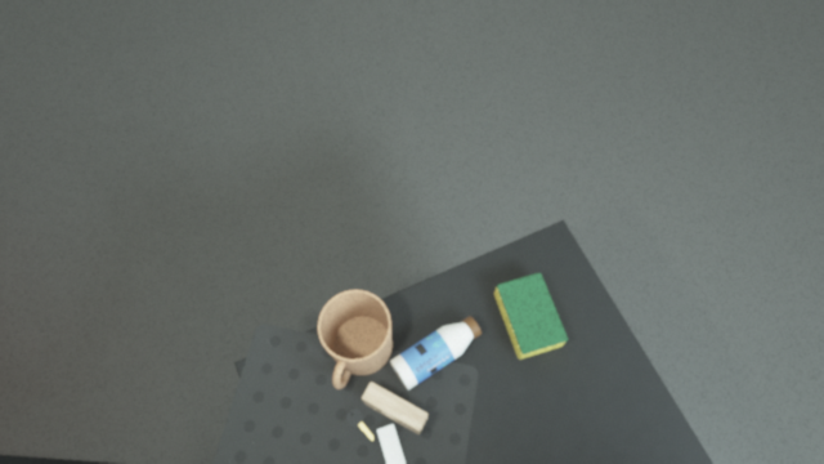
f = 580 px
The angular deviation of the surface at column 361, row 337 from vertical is 90 degrees.
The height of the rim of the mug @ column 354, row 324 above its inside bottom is 11.0 cm.
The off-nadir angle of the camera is 24 degrees.
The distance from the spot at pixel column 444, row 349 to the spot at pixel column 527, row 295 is 14.5 cm.
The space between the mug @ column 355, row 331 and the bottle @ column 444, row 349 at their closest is 0.7 cm.
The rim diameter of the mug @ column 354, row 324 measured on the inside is 8.7 cm.
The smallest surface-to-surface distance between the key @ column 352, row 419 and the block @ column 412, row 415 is 1.2 cm.
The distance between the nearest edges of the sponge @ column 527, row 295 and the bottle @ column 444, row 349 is 4.3 cm.
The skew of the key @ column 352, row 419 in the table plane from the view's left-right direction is 49 degrees.
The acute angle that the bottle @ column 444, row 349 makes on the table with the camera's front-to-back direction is 58 degrees.
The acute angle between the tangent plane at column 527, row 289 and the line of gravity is 90 degrees.
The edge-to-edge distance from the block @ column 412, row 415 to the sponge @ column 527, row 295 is 15.6 cm.
